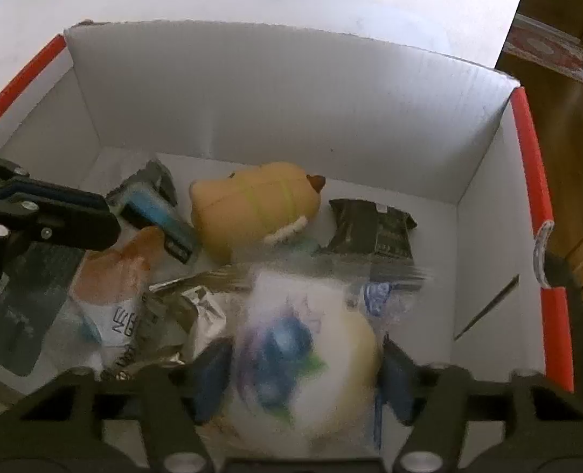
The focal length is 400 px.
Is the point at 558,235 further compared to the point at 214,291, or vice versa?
the point at 558,235

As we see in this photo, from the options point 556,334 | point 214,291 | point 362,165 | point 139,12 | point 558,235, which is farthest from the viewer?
point 558,235

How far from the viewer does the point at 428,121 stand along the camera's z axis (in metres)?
0.216

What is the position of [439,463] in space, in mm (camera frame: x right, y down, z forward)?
(23, 36, 53)

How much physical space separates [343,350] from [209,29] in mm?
182

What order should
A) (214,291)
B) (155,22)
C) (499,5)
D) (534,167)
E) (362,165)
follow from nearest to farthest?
(534,167) < (214,291) < (155,22) < (362,165) < (499,5)

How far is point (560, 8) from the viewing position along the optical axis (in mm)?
1940

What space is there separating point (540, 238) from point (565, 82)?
2.376 m

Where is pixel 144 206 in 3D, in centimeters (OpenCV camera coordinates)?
(-8.4, -1.8, 21.9)

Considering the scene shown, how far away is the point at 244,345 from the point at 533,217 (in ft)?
0.391

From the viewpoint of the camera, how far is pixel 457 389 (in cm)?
7.9

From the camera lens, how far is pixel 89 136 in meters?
0.266

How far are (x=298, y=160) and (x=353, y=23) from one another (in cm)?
24.9

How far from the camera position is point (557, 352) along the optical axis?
0.339 feet

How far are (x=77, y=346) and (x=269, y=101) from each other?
173 mm

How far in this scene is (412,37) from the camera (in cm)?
40.0

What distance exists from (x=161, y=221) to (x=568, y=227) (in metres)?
1.483

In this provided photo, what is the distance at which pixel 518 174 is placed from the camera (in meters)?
0.160

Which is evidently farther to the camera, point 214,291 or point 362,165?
point 362,165

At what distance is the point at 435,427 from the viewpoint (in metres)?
0.064

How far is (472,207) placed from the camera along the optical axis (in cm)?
22.7

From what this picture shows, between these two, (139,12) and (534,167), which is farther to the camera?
(139,12)

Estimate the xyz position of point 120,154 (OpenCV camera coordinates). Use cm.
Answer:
(-13.0, -6.3, 28.2)
